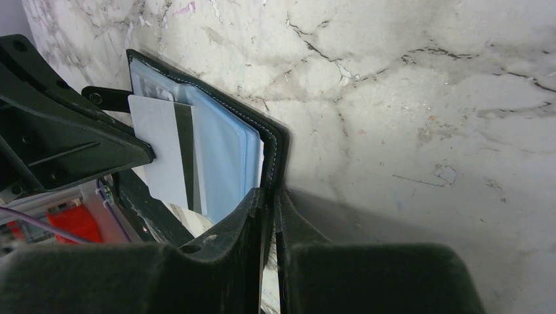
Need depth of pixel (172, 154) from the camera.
In this image, the depth of pixel (172, 154) is roughly 20 centimetres.
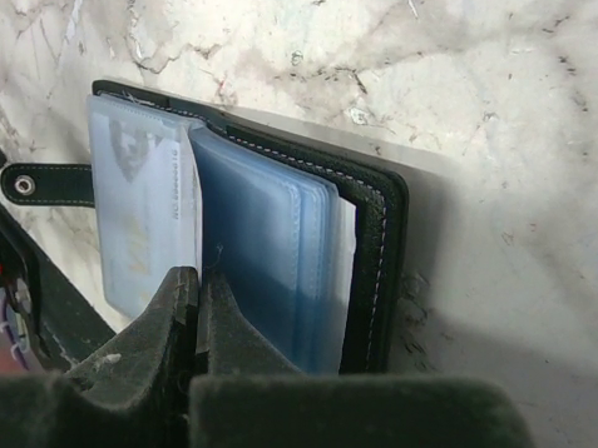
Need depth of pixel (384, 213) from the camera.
In this image, the depth of pixel (384, 213) is roughly 11 centimetres.
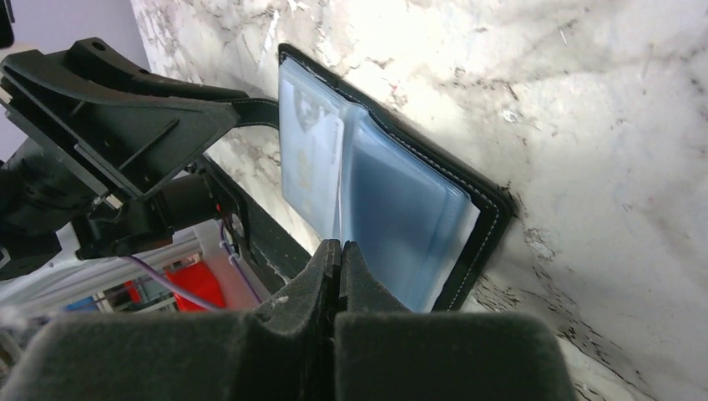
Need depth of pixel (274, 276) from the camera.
In this image, the depth of pixel (274, 276) is roughly 38 centimetres.
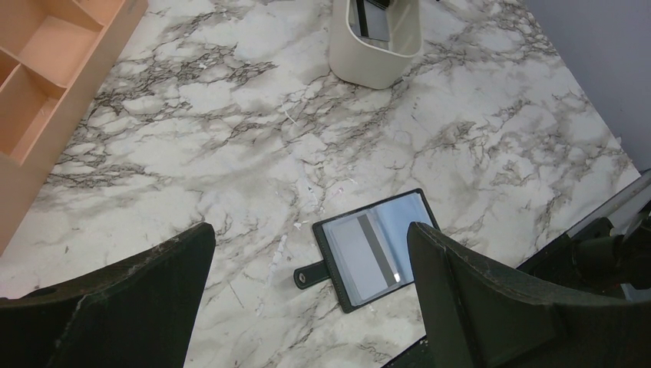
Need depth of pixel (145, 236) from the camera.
In this image, the depth of pixel (145, 236) is roughly 32 centimetres.
